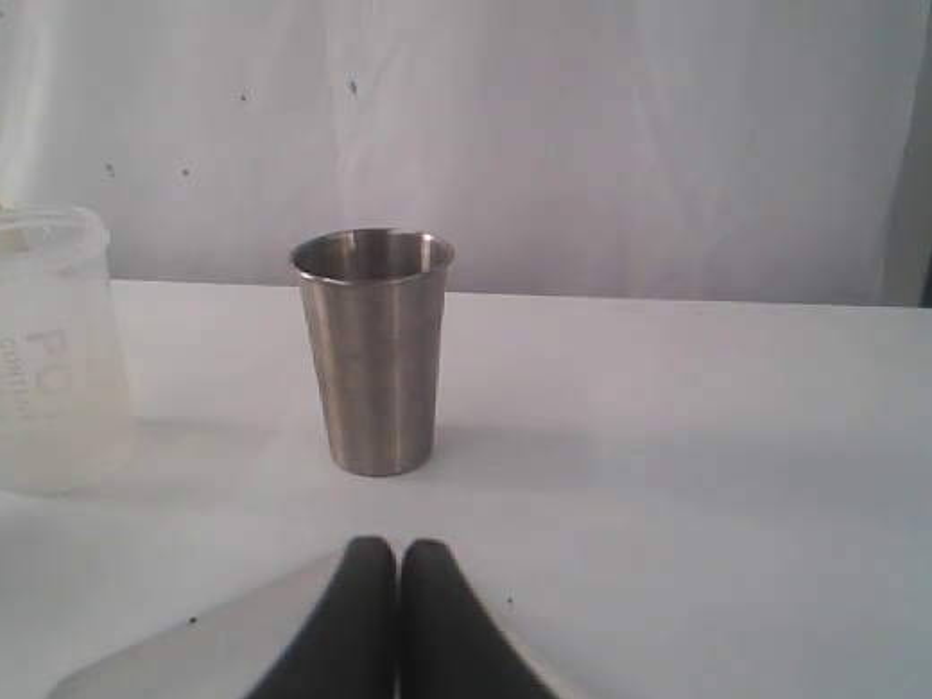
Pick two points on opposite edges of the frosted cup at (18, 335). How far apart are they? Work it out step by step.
Physical span ≈ 16.0 cm
Opposite edges: (2, 211), (40, 493)
Span in pixels = √((40 - 2)² + (493 - 211)²) = 285 px
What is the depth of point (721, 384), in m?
0.589
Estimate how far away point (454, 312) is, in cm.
73.0
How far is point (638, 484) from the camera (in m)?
0.484
